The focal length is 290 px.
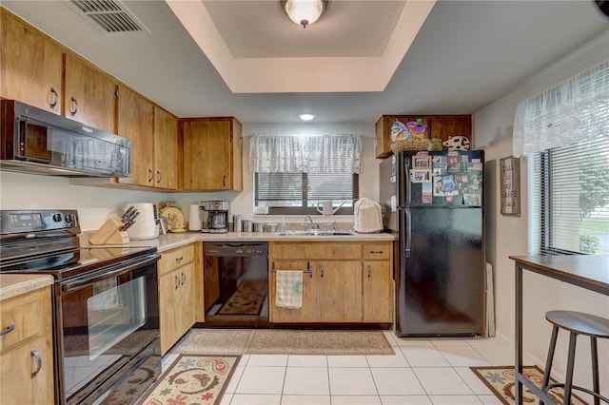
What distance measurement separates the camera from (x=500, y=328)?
8.30 ft

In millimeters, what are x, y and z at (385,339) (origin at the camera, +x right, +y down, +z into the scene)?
(714, 1206, 2504)

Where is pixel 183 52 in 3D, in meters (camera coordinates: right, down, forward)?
(-0.72, -0.89, 1.70)

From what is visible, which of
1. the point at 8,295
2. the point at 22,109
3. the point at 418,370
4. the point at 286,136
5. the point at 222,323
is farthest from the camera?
the point at 286,136

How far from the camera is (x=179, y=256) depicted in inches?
93.8

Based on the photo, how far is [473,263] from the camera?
2.50 meters

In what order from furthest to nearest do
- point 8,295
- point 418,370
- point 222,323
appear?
point 222,323 → point 418,370 → point 8,295

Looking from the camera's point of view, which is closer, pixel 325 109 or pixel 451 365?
pixel 451 365

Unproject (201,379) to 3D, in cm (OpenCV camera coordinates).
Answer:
(-71, 121, 195)

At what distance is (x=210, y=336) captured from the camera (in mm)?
2596

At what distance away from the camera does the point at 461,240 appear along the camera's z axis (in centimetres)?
249

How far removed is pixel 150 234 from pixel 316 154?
186 centimetres

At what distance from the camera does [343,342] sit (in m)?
2.47

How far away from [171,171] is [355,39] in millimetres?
2083

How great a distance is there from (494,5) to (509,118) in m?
1.34

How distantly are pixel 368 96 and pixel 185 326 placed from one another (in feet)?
8.29

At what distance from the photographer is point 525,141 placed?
2.05 meters

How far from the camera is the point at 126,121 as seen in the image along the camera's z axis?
219cm

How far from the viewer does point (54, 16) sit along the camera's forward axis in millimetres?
1392

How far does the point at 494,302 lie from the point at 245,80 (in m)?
2.91

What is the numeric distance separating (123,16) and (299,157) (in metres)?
2.07

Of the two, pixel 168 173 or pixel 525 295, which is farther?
pixel 168 173

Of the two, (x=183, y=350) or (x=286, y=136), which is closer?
(x=183, y=350)
